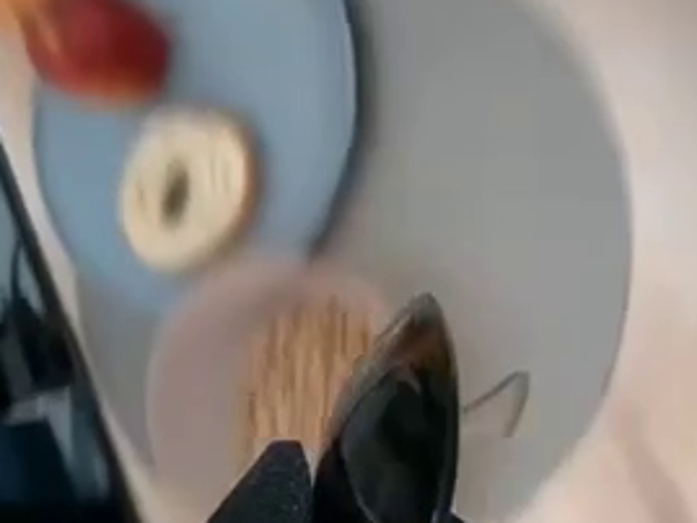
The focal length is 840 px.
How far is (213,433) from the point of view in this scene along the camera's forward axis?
505 millimetres

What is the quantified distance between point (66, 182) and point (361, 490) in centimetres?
57.2

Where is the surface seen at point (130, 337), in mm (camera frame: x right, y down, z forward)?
(-157, 55, 582)

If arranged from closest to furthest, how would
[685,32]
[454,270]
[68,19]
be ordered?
[685,32] → [454,270] → [68,19]

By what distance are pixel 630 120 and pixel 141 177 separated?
30.4 centimetres

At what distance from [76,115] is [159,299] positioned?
15.9cm

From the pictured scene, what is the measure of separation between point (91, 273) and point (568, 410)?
34.3 cm

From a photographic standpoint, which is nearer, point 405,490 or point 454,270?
point 405,490

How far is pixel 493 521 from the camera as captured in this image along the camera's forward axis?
44.6 cm

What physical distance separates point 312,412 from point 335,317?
0.213 ft

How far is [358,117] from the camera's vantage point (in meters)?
0.49

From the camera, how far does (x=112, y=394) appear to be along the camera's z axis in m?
0.59

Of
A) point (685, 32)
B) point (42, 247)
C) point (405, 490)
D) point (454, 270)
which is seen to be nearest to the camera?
point (405, 490)

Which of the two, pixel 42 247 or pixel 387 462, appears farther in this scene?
pixel 42 247

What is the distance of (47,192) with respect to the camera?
2.034 ft

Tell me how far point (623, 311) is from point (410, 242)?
0.385 ft

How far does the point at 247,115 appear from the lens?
1.746 feet

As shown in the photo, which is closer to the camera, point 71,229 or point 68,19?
point 68,19

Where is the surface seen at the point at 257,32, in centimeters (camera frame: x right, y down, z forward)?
(-5.9, -14.2, 52.9)

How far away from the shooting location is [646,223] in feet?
1.38

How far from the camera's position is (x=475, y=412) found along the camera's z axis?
0.46 m

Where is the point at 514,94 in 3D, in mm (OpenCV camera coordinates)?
(83, -85, 453)

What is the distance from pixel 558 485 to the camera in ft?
1.42
